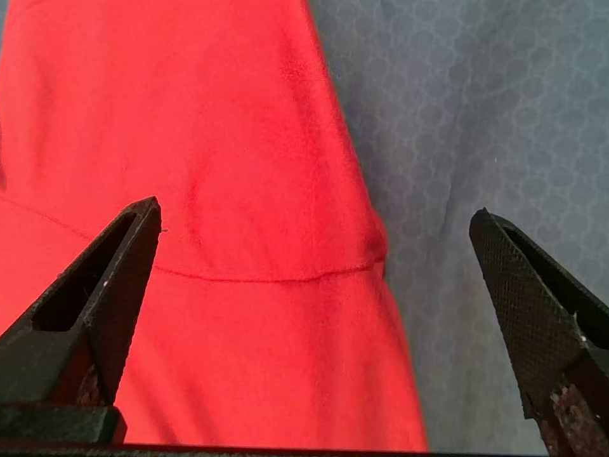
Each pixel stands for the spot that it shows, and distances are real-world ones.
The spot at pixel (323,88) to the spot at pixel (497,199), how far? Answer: ~0.068 metres
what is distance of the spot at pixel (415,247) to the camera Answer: ~0.145 metres
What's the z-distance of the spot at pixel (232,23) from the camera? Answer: ~0.148 metres
